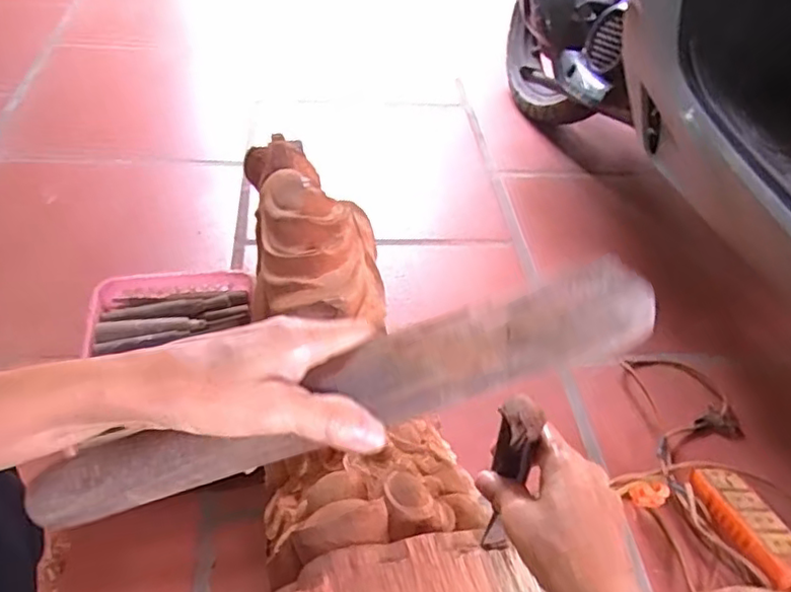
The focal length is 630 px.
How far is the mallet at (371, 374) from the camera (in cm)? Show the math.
Edges: (27, 512), (655, 290)
Real size ≈ 35.0 cm
Size in the image = √((655 − 27)² + (512 − 290)²) = 666 px
Distance = focal length × real size ÷ size in the image = 630 × 35.0 ÷ 666 = 33.1 cm
